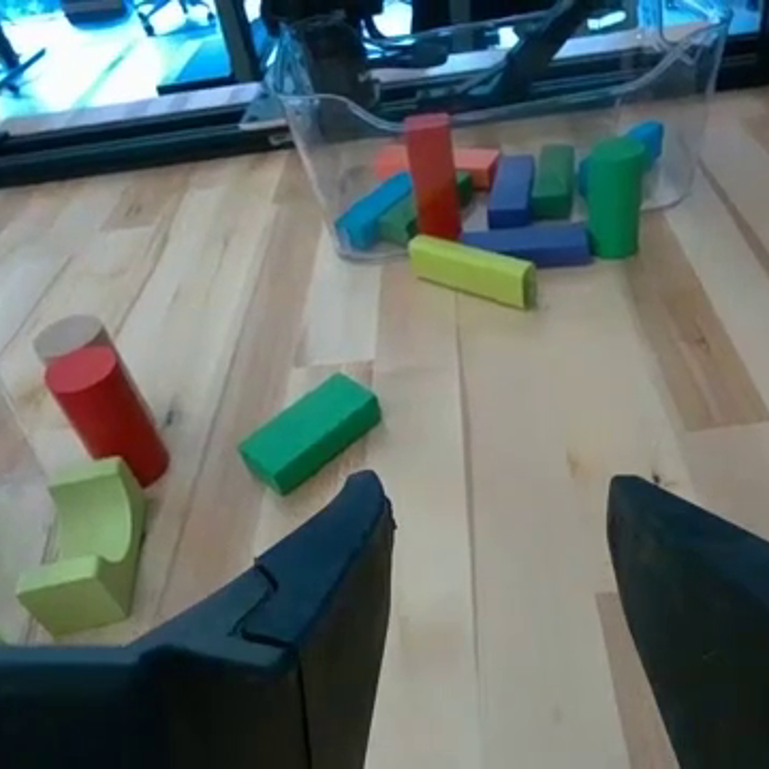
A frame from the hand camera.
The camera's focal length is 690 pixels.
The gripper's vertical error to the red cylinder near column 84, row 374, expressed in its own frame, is 3 centimetres down.
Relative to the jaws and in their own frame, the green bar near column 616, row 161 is 8 centimetres to the right, 5 centimetres up and 29 centimetres forward.
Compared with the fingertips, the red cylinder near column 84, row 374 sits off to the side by 15 centimetres to the left.
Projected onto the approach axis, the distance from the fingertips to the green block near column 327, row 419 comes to 19 centimetres.
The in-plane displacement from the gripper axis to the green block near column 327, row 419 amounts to 6 centimetres to the left and 6 centimetres down.
